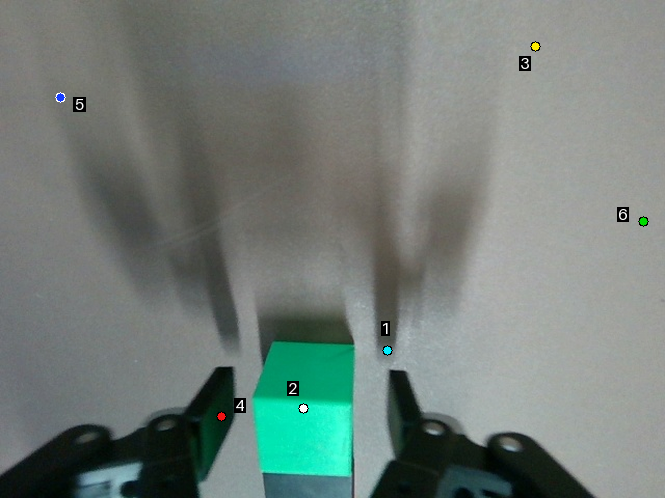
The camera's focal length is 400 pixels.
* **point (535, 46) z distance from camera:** 118 mm
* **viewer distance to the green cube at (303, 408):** 133 mm
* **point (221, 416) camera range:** 140 mm
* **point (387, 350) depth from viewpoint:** 165 mm
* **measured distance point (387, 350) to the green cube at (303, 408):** 47 mm
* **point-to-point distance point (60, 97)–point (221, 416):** 119 mm
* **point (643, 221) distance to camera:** 137 mm
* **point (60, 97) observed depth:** 129 mm
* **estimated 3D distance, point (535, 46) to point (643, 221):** 71 mm
